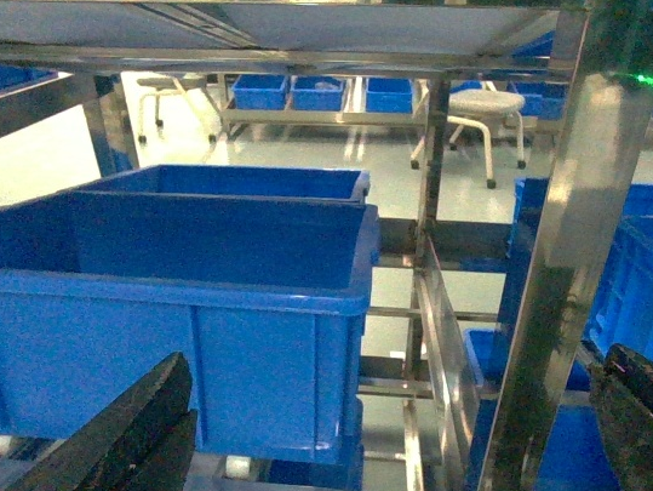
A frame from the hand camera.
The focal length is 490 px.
Question: Which has the larger depth value, the spot at pixel <605, 190> or the spot at pixel <336, 361>?
Answer: The spot at pixel <336, 361>.

Question: Looking at this photo, what's the depth of the spot at pixel <585, 45>? Use millimeters.
Answer: About 196mm.

Question: Find the depth of the spot at pixel <129, 136>. Use millimeters.
Answer: About 1039mm.

Question: checking depth order, the spot at pixel <582, 56> or the spot at pixel <275, 370> nearer the camera?
Answer: The spot at pixel <582, 56>.

Question: From the camera, how far is the spot at pixel <602, 420>? Use millimeters.
Answer: About 96mm.

Question: Roughly how far is the spot at pixel <275, 370> from the spot at pixel <582, 56> in the actual scene? Use millimeters.
Answer: About 306mm.

